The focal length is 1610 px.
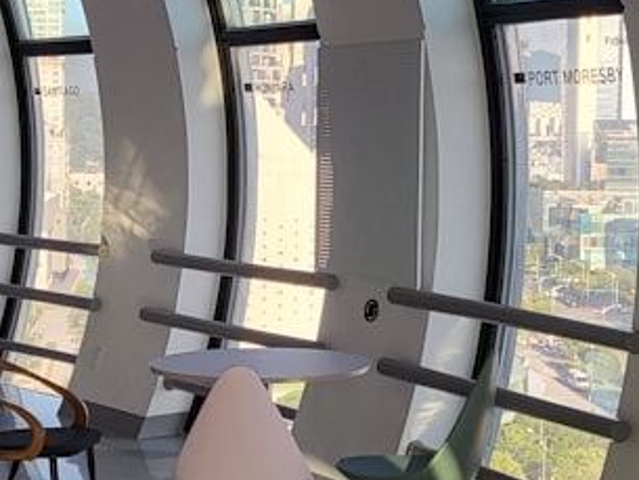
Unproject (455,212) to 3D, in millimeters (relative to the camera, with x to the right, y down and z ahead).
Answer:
(638, -132, 7742)

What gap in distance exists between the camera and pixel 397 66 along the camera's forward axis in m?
7.69

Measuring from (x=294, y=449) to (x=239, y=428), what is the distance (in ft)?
0.80

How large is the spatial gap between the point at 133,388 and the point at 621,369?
12.0 ft

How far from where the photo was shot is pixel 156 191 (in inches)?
380

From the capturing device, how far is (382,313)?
796cm

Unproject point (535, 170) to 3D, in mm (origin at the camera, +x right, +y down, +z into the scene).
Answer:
(1002, -328, 7688)

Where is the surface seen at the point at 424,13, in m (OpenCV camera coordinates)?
(0.48, -1.05, 7.50)

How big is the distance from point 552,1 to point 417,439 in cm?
216

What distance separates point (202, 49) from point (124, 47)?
505 mm

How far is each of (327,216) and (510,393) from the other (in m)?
1.73

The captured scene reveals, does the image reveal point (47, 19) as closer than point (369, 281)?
No

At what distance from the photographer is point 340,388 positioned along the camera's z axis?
822cm

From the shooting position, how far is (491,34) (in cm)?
772

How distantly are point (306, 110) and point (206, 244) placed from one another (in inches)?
41.3

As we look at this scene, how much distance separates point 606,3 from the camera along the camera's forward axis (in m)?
6.93

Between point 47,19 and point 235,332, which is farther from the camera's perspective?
point 47,19

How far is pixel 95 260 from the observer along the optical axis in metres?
10.8

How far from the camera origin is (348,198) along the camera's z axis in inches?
319

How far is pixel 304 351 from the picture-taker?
7.57m
